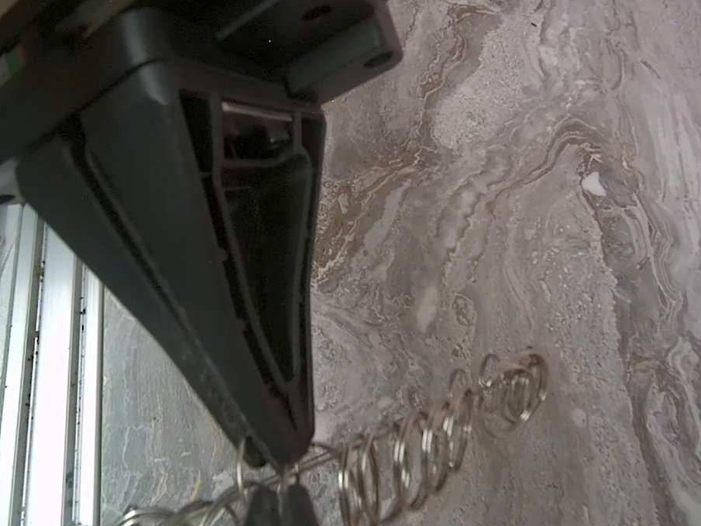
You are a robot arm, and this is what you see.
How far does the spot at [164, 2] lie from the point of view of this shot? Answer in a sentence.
The spot at [164, 2] sits about 93 mm away.
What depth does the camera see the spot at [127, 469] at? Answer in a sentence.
Its depth is about 314 mm.
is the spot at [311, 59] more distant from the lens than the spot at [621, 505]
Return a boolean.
false
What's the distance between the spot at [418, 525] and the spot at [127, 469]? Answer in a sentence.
They're about 178 mm apart.
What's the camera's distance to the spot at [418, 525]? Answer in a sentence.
The depth is 334 mm.
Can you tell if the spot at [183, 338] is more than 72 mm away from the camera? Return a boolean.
true
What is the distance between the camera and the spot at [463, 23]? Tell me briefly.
501 mm, roughly.
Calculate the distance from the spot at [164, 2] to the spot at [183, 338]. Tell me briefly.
Around 63 mm.
